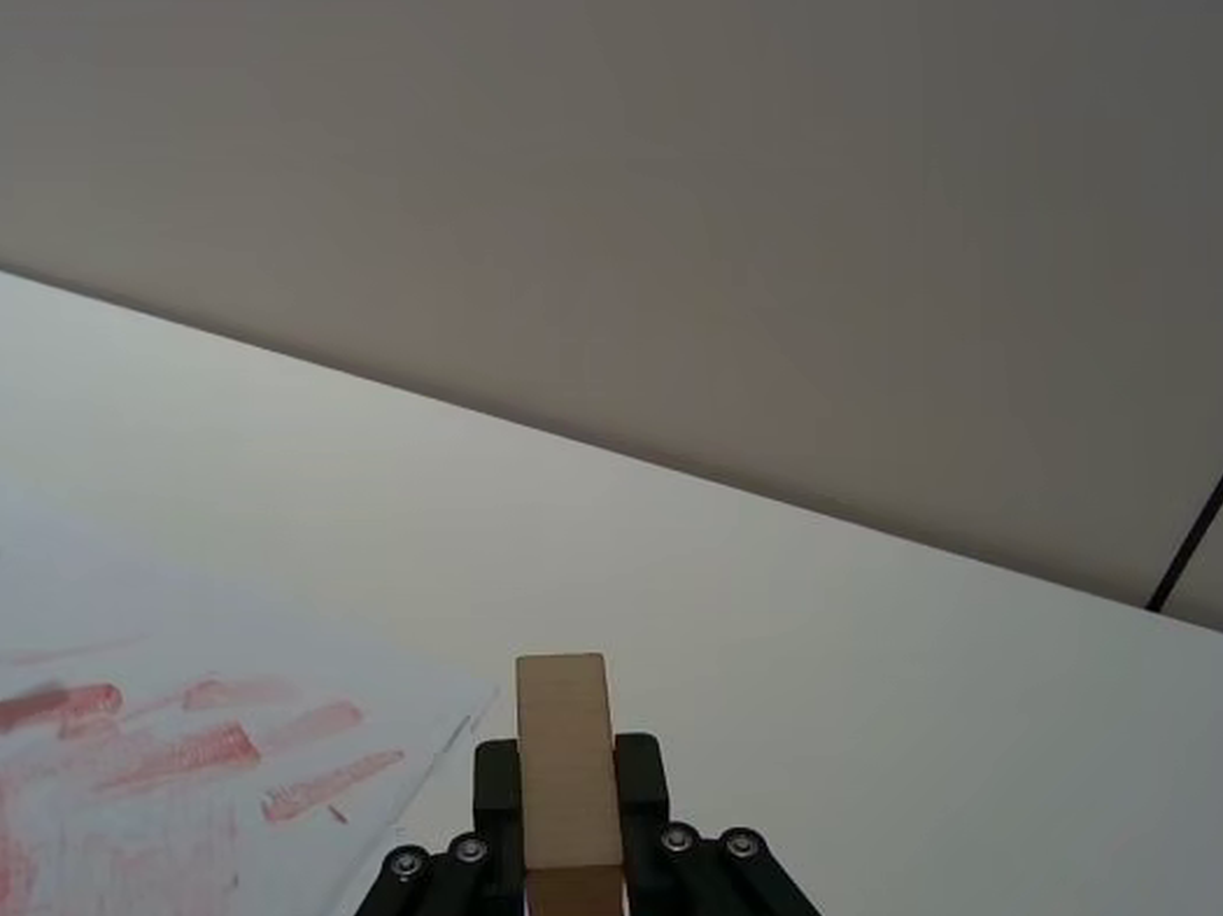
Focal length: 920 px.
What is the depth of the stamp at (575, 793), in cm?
16.0
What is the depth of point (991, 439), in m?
0.34
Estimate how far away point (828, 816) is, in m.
0.27
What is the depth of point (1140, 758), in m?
0.29
